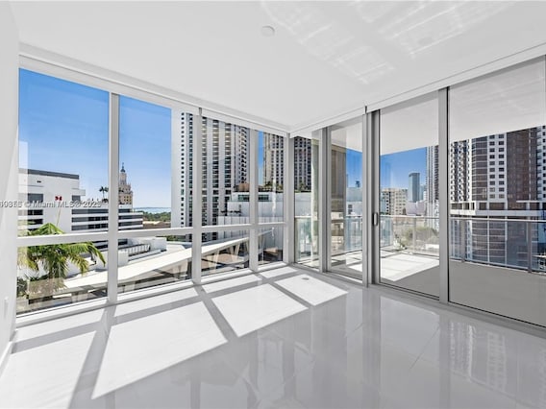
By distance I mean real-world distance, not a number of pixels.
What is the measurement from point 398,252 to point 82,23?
4355 millimetres

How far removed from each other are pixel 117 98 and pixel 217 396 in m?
3.48

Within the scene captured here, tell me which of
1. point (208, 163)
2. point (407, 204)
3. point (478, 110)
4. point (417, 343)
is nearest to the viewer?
point (417, 343)

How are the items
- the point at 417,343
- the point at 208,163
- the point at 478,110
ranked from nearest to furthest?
the point at 417,343
the point at 478,110
the point at 208,163

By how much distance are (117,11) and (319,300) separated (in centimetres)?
353

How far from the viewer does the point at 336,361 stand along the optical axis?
2.12 m

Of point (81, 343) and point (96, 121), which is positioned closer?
point (81, 343)

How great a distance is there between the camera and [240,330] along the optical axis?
2680mm

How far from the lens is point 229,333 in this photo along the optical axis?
2.63 metres

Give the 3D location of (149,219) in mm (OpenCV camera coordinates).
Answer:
(-1684, 205, 3848)

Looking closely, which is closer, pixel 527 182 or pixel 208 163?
pixel 527 182

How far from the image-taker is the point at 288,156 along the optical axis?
545 centimetres

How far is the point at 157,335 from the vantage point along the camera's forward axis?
2607 millimetres

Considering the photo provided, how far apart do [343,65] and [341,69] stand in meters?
0.08

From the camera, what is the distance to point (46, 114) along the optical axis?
3.11m

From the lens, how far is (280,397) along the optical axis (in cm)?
174

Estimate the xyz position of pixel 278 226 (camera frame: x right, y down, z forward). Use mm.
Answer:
(115, 421, 5325)

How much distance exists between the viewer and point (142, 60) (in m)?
2.96

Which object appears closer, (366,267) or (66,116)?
(66,116)

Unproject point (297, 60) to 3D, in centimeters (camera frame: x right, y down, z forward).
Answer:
(26, -150, 285)

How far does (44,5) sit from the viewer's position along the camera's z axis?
2.21 metres

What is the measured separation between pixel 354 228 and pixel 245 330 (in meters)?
2.50

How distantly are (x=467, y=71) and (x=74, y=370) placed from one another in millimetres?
4517
